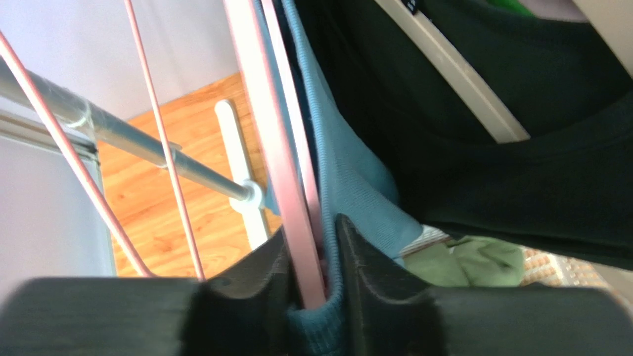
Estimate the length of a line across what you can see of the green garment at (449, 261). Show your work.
Actual size ~ 14.7 cm
Edge pixels: (404, 261), (523, 261)
Apparent size = 523 - 404 = 119 px
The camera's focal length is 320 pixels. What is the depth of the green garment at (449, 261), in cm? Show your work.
Distance = focal length * actual size / apparent size = 320 * 14.7 / 119 = 39.5 cm
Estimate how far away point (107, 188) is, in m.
0.626
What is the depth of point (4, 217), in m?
0.493
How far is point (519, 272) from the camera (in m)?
0.397
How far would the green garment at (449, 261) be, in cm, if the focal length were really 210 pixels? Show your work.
Distance = focal length * actual size / apparent size = 210 * 14.7 / 119 = 25.9 cm
